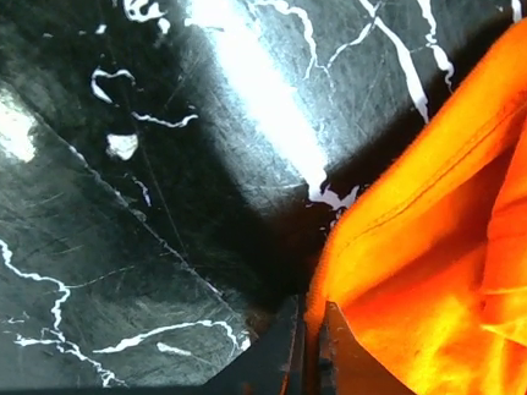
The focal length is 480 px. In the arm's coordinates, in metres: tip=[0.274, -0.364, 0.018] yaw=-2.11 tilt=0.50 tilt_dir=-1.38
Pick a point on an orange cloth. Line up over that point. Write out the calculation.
Orange cloth: pixel (523, 261)
Going straight down, the gripper lands at: (310, 302)
Gap right in the image ≈ 0.048 m
Gap up in the image ≈ 0.025 m
Image right, in the arm's axes = (cos(yaw), sin(yaw)) = (cos(-2.11), sin(-2.11)) = (-0.513, -0.858)
Image up, in the arm's axes = (-sin(yaw), cos(yaw)) = (0.858, -0.513)
Move = gap right * image right + gap up * image up = 0.048 * (-0.513, -0.858) + 0.025 * (0.858, -0.513) = (-0.003, -0.054) m
Target = tip + move = (0.274, -0.364) + (-0.003, -0.054) = (0.271, -0.418) m
Distance to move = sqrt((-0.003)^2 + (-0.054)^2) = 0.054 m
Already lined up (within 0.02 m)? 0.054 >= 0.02, so no
